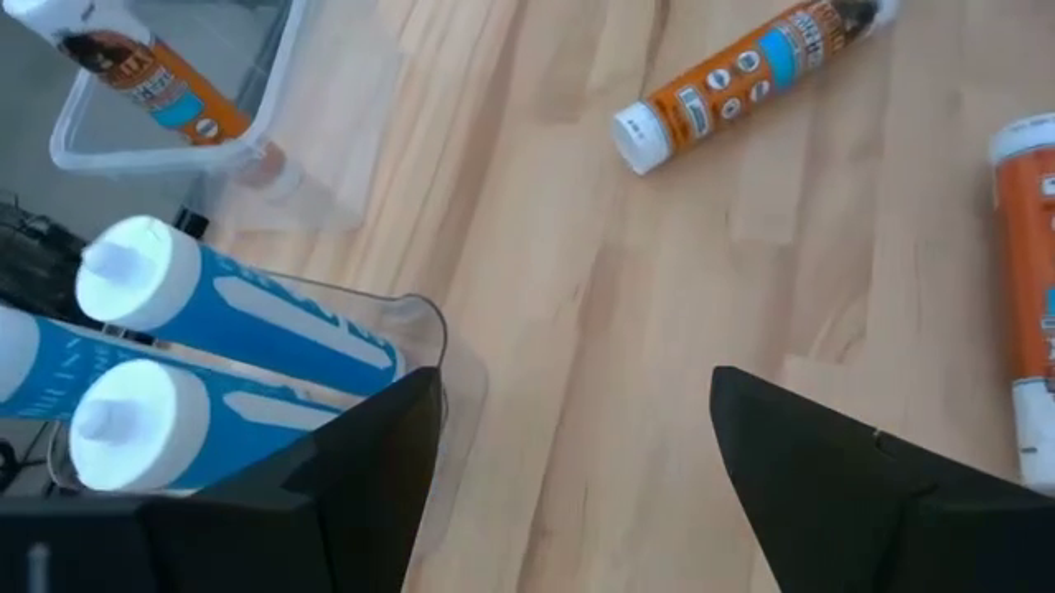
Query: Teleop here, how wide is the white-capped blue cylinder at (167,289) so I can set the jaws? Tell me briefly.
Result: Around 4.5cm across.
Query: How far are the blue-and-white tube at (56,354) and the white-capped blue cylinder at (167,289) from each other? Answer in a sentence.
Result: The distance is about 8.4cm.
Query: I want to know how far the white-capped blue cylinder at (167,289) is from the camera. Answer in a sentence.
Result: I'd estimate 21.6cm.
